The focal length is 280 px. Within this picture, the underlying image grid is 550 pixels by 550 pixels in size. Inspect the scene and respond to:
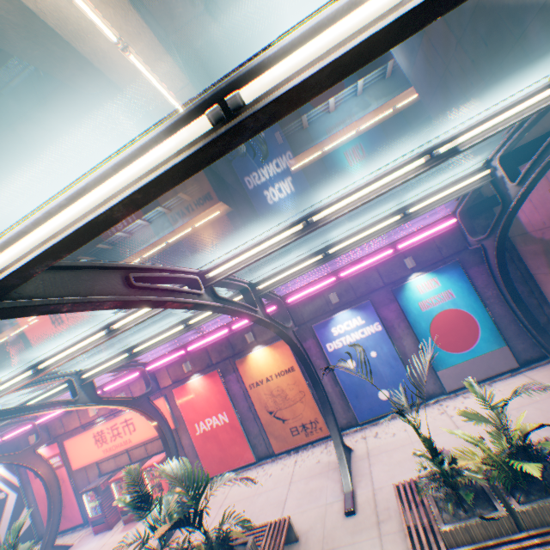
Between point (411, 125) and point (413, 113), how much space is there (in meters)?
1.23

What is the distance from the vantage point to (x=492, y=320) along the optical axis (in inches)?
402

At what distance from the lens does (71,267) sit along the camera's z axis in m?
2.97

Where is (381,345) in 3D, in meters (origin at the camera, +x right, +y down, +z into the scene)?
(4.27, 2.82, 11.07)

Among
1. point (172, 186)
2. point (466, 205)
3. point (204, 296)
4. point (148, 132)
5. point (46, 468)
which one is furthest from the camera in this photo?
point (46, 468)

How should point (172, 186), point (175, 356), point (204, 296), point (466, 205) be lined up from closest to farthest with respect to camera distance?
1. point (172, 186)
2. point (204, 296)
3. point (466, 205)
4. point (175, 356)

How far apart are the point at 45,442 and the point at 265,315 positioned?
14522 millimetres

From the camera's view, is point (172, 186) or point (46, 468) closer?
point (172, 186)

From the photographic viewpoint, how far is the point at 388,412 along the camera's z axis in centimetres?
1094

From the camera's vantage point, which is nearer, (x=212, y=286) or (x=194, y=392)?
(x=212, y=286)

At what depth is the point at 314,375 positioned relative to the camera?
10.4m

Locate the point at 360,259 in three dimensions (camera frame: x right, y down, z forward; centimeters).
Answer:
(325, -57, 1045)

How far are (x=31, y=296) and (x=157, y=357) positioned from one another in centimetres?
1238

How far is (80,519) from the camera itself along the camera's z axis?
565 inches

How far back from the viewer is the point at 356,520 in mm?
7133

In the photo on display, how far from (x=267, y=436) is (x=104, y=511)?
28.6 ft

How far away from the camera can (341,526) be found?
7.16 meters

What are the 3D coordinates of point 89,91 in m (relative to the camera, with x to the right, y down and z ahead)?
(-5.46, -5.41, 8.11)

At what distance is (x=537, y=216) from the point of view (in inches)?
332

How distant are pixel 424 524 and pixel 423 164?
22.8 ft

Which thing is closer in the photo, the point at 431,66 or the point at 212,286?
the point at 212,286

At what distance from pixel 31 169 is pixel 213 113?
1456cm

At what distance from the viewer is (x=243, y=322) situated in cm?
1149
